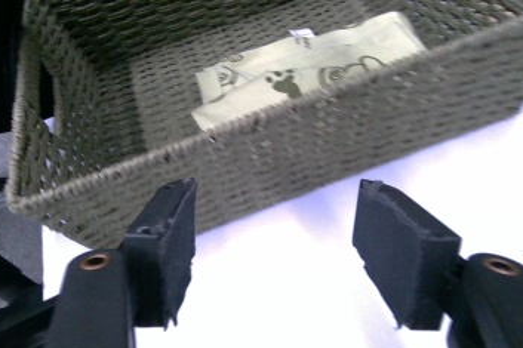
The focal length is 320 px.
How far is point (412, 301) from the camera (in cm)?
7.3
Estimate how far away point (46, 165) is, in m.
0.225
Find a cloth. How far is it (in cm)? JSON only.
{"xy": [301, 62], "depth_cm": 33.7}
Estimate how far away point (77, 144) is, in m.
0.285
